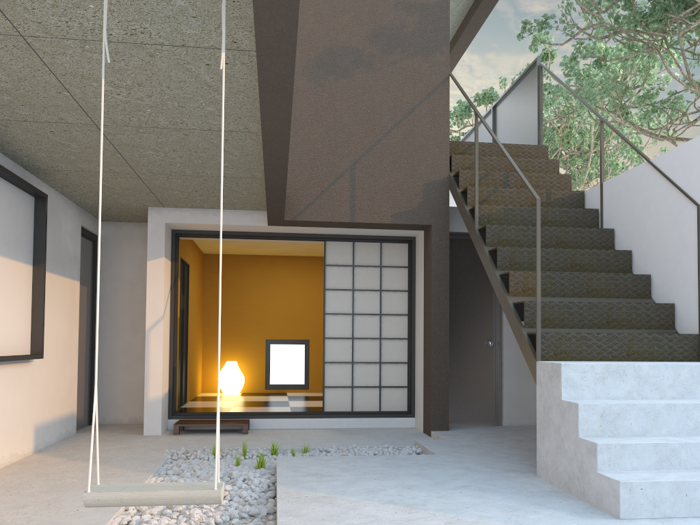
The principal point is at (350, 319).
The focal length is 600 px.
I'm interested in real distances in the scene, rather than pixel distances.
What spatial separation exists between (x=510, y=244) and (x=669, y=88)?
1537 centimetres

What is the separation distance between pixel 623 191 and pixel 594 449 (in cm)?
265

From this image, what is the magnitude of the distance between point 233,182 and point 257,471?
7.49ft

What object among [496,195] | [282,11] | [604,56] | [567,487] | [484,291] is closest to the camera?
[282,11]

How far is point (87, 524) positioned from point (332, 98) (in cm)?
433

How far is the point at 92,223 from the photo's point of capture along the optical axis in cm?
624

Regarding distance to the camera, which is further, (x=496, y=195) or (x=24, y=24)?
(x=496, y=195)

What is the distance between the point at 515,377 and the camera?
620 cm

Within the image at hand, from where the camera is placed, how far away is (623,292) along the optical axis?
4.50 m

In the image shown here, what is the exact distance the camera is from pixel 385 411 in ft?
21.3

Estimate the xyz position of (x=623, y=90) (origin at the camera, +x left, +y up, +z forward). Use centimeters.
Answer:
(-307, 258, 679)

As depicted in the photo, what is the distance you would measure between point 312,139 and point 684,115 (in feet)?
15.0

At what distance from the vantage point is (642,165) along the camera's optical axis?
467 centimetres

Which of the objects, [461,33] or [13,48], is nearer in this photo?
[13,48]

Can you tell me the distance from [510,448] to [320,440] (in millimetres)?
1697

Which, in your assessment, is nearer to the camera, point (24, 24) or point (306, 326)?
point (24, 24)

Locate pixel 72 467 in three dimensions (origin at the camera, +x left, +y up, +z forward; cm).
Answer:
(197, -105, 428)

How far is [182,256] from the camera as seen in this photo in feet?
22.6

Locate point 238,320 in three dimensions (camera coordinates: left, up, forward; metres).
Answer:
(1.67, -0.02, 9.00)

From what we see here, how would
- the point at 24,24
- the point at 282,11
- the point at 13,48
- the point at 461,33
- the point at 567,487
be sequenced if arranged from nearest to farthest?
the point at 282,11
the point at 24,24
the point at 13,48
the point at 567,487
the point at 461,33

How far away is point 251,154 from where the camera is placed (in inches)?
163

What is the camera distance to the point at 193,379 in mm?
8018

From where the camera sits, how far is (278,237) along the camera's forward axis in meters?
6.39
